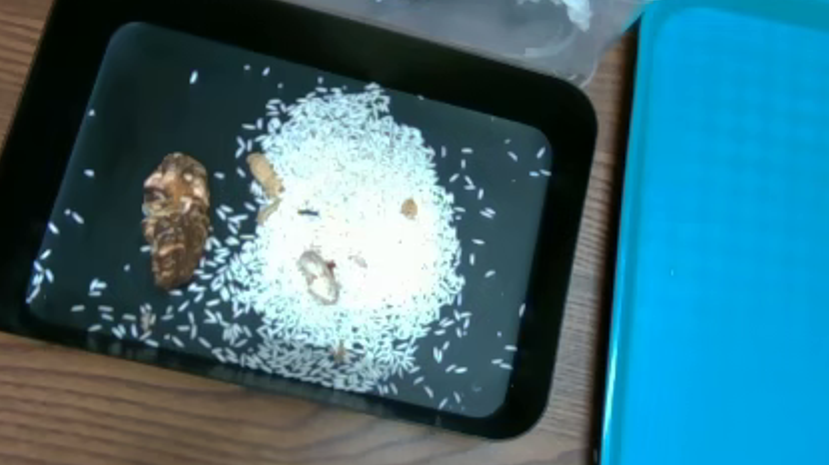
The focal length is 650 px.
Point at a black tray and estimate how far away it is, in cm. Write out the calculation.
Pixel: (276, 36)
Endpoints: (11, 134), (572, 261)
Apparent size = √((572 − 11)² + (261 − 134)²) = 575 px
Actual size ≈ 27.3 cm
Distance from the camera = focal length × actual size / apparent size = 650 × 27.3 / 575 = 30.9 cm
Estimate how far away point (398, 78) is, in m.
0.350
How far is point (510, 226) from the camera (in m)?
0.354
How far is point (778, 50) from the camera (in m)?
0.397
